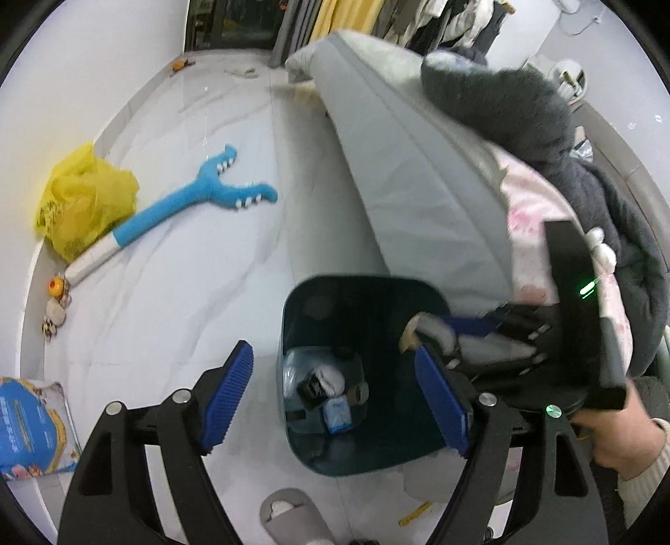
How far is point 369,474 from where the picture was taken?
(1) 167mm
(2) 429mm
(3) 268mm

(2)

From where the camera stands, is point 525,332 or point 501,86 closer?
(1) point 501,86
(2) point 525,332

(2)

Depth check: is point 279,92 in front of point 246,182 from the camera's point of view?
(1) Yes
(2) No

(2)

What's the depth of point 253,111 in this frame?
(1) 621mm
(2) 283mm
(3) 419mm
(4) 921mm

(4)

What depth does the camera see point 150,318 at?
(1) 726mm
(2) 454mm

(2)

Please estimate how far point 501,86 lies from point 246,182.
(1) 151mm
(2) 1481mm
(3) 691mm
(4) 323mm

(3)

